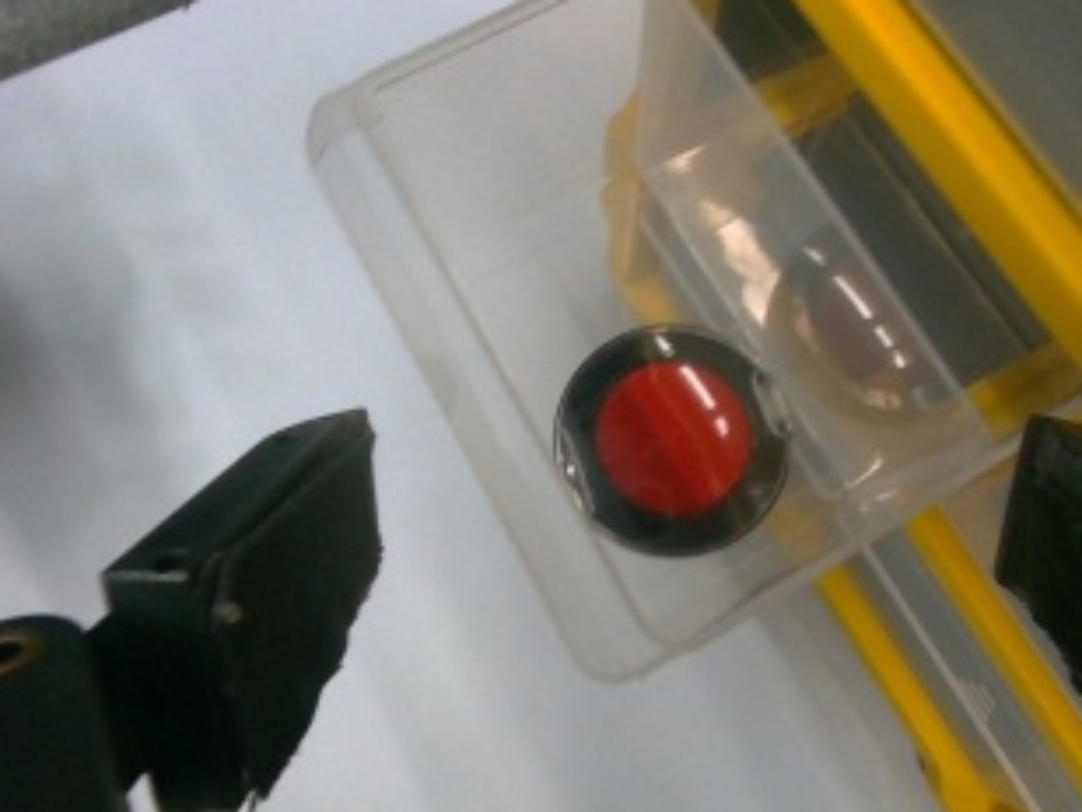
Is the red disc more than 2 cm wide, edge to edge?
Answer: Yes.
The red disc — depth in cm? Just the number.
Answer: 19.2
